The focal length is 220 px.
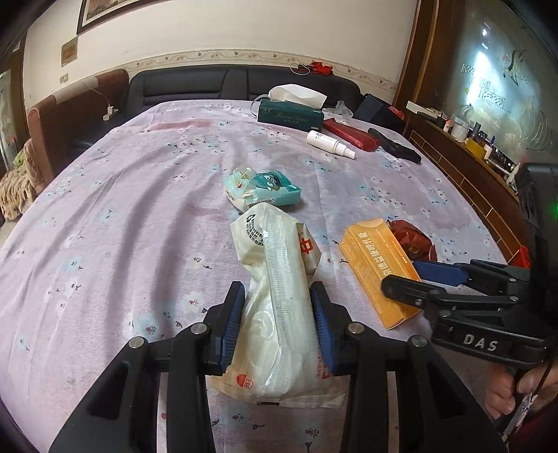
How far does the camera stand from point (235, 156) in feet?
1.028

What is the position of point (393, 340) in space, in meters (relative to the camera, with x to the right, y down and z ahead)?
(0.047, 0.044, 0.070)

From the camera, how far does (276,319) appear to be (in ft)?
0.299

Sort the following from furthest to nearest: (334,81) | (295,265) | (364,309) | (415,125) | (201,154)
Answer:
1. (334,81)
2. (415,125)
3. (201,154)
4. (364,309)
5. (295,265)

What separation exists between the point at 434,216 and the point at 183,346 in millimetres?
379

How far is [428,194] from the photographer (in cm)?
34.0

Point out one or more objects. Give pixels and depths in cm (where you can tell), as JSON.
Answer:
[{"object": "white plastic mask bag", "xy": [279, 307], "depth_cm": 9.3}, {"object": "dark sofa", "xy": [244, 84], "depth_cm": 119.0}, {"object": "wooden cabinet", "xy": [481, 174]}, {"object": "box", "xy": [377, 265], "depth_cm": 16.9}]

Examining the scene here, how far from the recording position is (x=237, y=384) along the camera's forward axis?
3.30 inches

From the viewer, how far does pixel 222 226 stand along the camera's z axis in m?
0.207

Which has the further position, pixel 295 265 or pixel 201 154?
pixel 201 154

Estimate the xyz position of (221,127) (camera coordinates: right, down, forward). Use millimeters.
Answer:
(-117, -218, 398)

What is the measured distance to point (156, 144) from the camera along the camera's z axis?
1.058ft

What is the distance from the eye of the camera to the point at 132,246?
0.552 feet

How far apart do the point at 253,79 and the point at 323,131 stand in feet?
3.640

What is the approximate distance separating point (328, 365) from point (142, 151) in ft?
1.284

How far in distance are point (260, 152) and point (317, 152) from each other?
0.107 m

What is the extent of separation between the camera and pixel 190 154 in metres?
0.303

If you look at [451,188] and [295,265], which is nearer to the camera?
[295,265]
